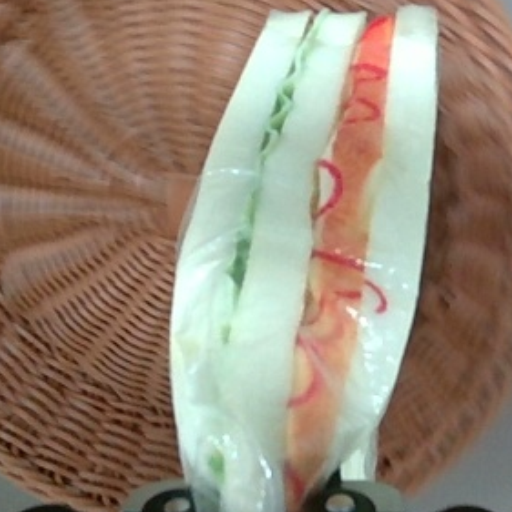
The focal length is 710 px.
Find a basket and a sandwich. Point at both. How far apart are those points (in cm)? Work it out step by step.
Basket: pixel (20, 195), depth ≈ 32.3 cm
Sandwich: pixel (301, 270), depth ≈ 14.3 cm
Difference across the image ≈ 13.9 cm
Depth difference = 32.3 - 14.3 = 18.0 cm
Total distance = √(difference across the image² + depth difference²) = √(13.9² + 18.0²) = 22.7 cm
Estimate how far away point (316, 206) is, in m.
0.150
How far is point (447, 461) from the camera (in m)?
0.285
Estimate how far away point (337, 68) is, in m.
0.172
